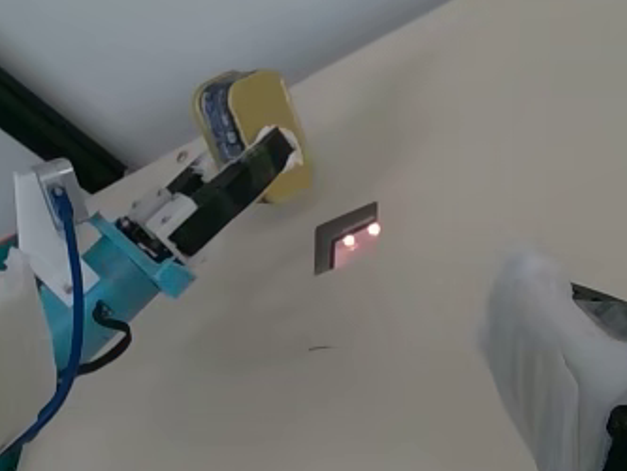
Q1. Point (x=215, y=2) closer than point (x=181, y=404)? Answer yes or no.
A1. No.

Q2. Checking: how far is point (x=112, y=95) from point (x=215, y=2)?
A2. Estimated: 7.2 in.

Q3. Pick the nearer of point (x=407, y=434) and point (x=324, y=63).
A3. It's point (x=407, y=434).

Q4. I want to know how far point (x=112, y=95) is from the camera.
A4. The camera is 34.0 in from point (x=112, y=95).

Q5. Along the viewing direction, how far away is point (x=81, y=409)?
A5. Somewhere near 28.0 in.

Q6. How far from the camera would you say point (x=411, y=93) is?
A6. That's 25.9 in.

